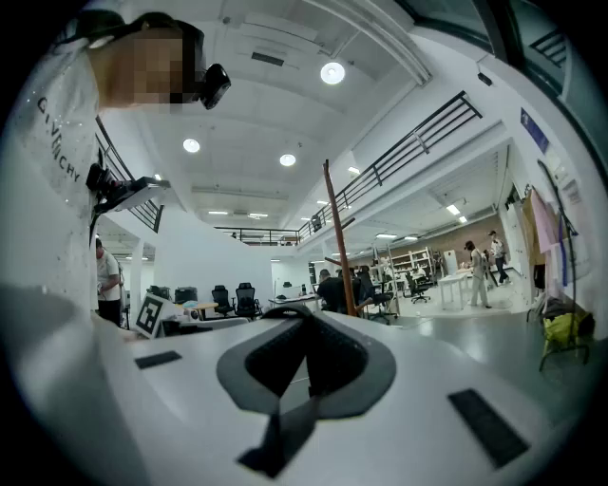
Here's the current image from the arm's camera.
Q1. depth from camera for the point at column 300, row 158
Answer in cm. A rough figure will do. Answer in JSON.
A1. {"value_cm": 572}

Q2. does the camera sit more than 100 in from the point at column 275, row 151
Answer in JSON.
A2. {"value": true}

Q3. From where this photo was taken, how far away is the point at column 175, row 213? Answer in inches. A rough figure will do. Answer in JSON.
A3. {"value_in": 163}

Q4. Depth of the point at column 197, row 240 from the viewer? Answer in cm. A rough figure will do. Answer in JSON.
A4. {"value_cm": 429}

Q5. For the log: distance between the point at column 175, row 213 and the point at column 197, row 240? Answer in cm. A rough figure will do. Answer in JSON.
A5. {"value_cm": 147}

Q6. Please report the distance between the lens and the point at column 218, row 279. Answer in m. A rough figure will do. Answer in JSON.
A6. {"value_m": 4.25}

